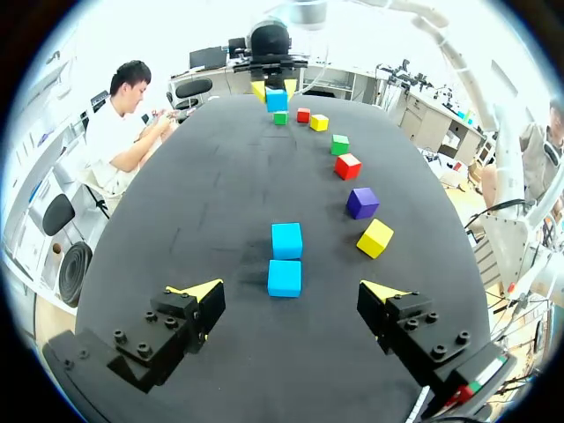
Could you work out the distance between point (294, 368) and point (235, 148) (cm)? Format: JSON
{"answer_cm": 37.3}
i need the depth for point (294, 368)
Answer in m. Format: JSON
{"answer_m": 0.135}
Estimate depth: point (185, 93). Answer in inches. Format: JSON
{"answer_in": 42.4}
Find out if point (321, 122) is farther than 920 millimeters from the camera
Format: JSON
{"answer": false}
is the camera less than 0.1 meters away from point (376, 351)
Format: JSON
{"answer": false}
